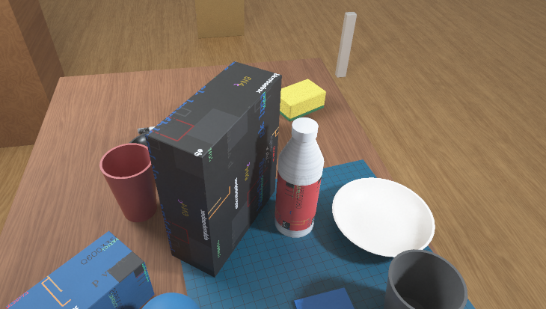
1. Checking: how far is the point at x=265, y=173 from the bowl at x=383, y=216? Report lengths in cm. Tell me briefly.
18.5 centimetres
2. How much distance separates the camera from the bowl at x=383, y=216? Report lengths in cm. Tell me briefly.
I'd estimate 58.6 centimetres.
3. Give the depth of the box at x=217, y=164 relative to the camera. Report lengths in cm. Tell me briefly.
Estimated at 40.1 centimetres.
